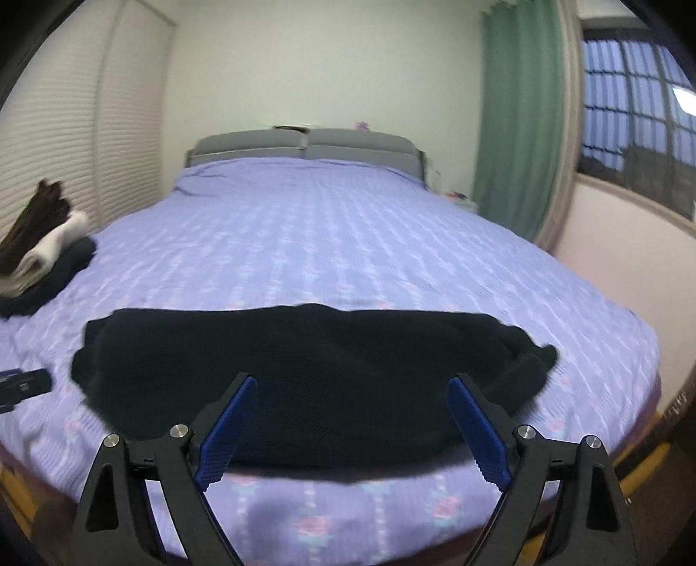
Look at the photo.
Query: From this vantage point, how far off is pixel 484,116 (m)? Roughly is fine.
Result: 1.71
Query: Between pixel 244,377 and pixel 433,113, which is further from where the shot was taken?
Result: pixel 433,113
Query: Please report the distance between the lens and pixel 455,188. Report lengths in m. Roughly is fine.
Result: 2.22
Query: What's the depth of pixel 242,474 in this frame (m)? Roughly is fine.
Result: 0.16
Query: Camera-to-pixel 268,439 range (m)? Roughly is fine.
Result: 0.16
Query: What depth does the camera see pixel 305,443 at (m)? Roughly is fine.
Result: 0.17
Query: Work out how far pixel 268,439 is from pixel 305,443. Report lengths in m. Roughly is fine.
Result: 0.03
